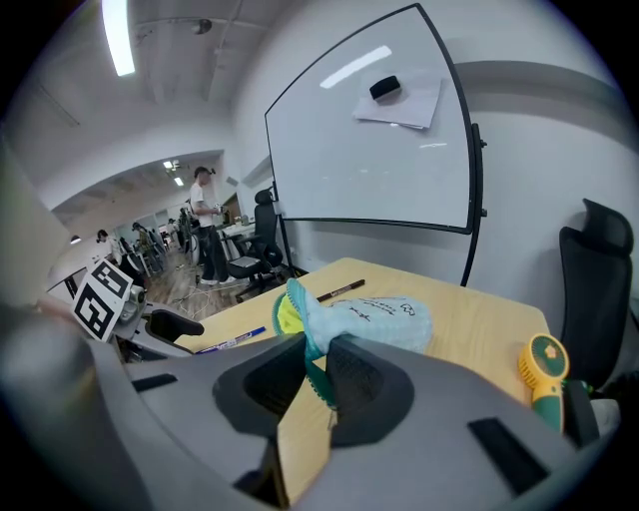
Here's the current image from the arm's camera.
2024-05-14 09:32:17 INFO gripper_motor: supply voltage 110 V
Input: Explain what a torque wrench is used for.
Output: A torque wrench is used to tighten bolts or nuts to a specific torque.
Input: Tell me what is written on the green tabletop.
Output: The tabletop isn't green; it's a light wood colour, and I don't see any writing on it.
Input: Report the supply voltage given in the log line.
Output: 110 V
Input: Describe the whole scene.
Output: A gripper holds a pale-blue, soft-looking item with dark writing over a light wooden table, with pens and a yellow and green device nearby. Behind the table are a whiteboard and black office chairs. On the left, people are standing in a white-walled room with bright ceiling lights.
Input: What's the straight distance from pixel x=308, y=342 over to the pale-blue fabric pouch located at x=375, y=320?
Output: Approximately 5.1 cm
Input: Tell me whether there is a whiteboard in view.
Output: Yes, there is.
